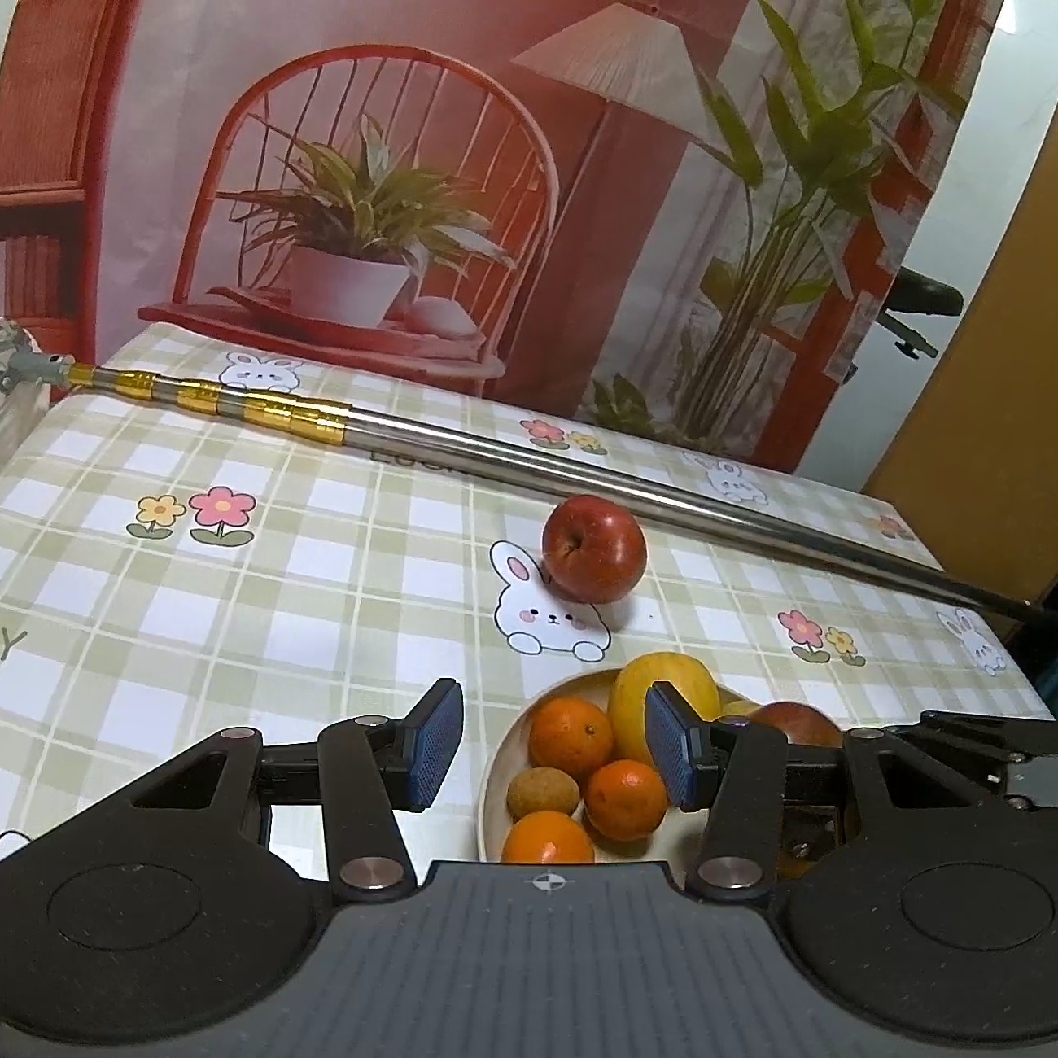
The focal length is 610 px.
Which piece, left or right, would the red apple land in if the picture were sliced top to bottom at a point between the red apple and the printed hanging?
right
Mirror the photo across its vertical centre line. From the printed hanging, which way is the red apple now, left or right?
left
If a portrait-mode effect kept the foreground crisp and blurred the background, which of the printed white rabbit or the printed hanging would end up sharper?
the printed white rabbit
If the printed white rabbit and the printed hanging swapped places, would the printed white rabbit look bigger to the camera afterward?
no
If a banner gradually covered the image from the bottom up, which of the printed white rabbit or the printed hanging would be hidden first?
the printed white rabbit
